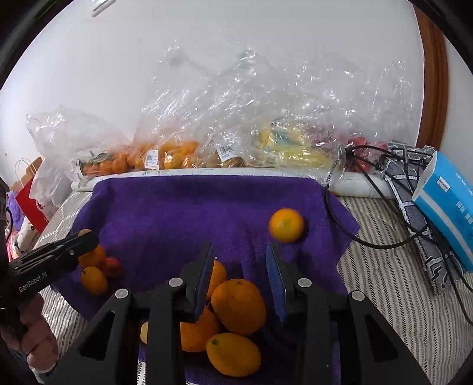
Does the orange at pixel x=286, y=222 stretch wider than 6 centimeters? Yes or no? No
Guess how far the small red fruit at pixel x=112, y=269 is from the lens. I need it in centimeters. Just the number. 15.3
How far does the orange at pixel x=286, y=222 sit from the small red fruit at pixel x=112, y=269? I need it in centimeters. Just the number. 19.1
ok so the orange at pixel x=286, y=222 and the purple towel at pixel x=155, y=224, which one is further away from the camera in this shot purple towel
